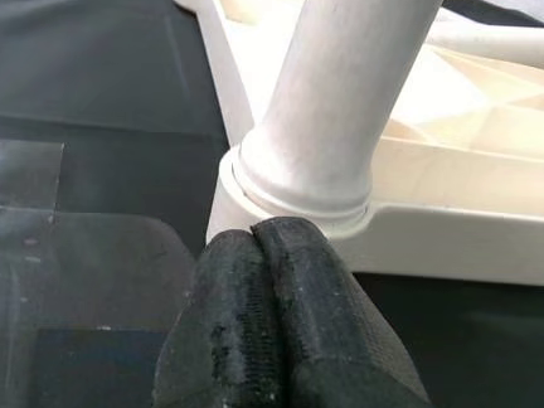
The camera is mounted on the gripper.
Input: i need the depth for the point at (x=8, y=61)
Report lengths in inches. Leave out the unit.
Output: 11.5
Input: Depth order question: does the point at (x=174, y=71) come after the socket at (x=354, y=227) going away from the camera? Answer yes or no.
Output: Yes.
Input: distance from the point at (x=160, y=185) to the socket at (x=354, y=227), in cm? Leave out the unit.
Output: 9.8
